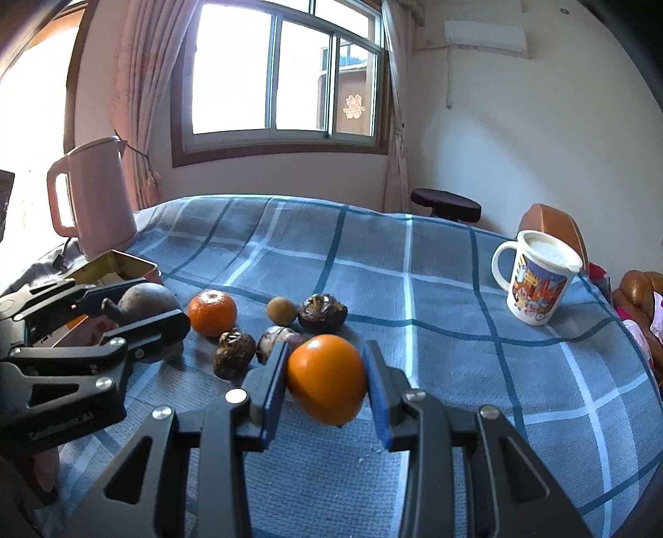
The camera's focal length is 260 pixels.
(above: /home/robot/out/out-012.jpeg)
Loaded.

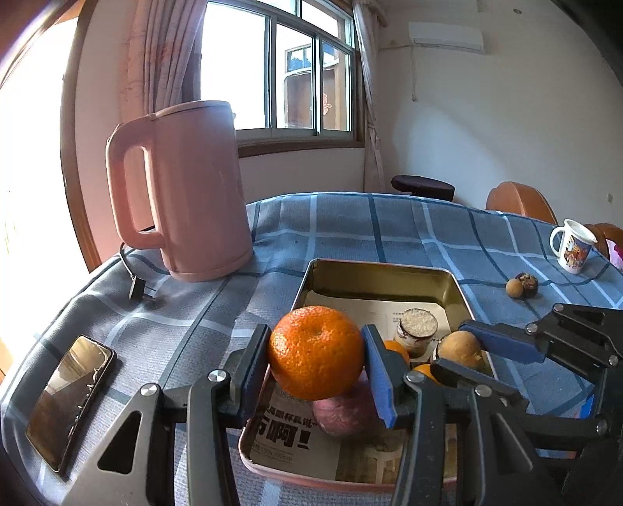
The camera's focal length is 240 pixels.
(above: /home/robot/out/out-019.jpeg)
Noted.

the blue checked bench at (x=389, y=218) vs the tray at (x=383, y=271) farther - The blue checked bench
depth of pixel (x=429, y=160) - 216 cm
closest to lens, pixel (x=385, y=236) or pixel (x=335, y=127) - Pixel (x=385, y=236)
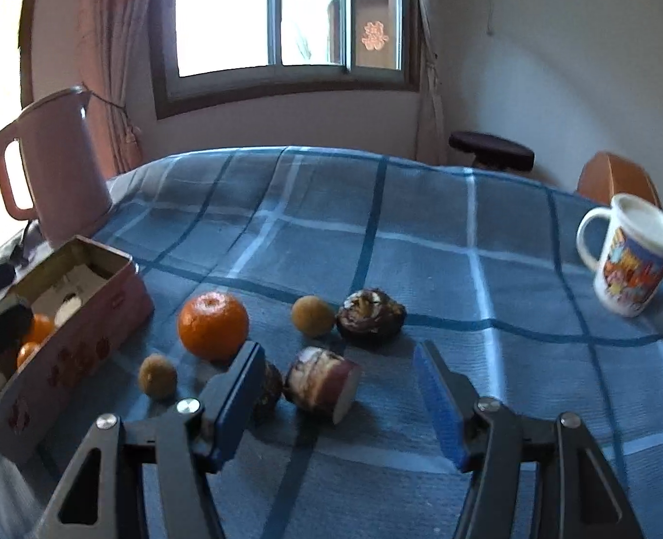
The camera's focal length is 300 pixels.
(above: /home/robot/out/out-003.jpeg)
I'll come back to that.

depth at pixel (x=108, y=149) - 75 cm
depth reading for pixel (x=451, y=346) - 18 cm
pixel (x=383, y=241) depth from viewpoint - 28 cm
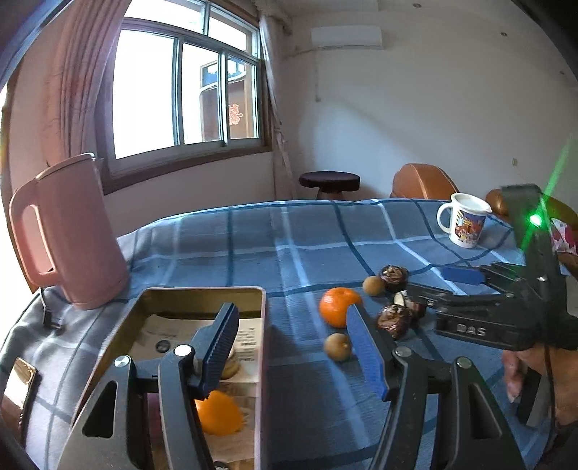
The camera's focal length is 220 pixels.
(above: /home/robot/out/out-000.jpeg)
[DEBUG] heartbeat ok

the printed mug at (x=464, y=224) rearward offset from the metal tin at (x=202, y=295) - 13 cm
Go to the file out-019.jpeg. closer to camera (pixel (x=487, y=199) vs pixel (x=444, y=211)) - Pixel (x=444, y=211)
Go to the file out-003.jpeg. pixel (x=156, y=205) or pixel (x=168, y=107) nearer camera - Pixel (x=156, y=205)
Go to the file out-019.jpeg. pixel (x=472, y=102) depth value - 156 cm
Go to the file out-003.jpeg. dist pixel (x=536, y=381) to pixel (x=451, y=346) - 7 cm
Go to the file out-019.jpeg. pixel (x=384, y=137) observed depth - 230 cm
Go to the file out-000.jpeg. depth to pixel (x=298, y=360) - 19 cm
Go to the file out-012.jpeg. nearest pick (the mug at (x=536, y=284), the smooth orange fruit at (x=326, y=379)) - The smooth orange fruit
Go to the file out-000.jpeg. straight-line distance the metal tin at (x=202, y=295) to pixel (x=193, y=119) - 162 cm
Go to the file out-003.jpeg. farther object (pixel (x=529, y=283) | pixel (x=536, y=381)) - Pixel (x=529, y=283)
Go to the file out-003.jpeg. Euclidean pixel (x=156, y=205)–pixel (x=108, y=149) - 73 cm
